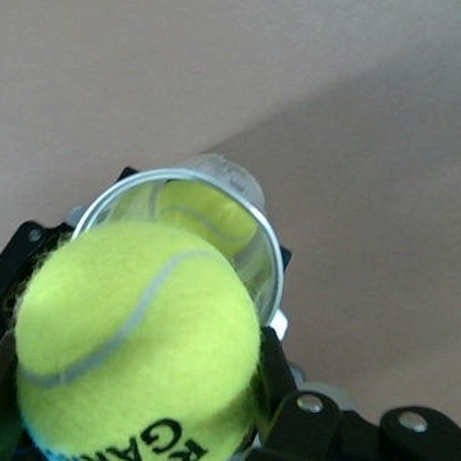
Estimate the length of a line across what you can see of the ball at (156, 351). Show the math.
True span ≈ 6.1 cm
Opposite edges: (15, 351), (259, 351)
Span in pixels = 259 − 15 = 244 px
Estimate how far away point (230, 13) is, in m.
0.370
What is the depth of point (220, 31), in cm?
37.2
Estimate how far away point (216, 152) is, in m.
0.384
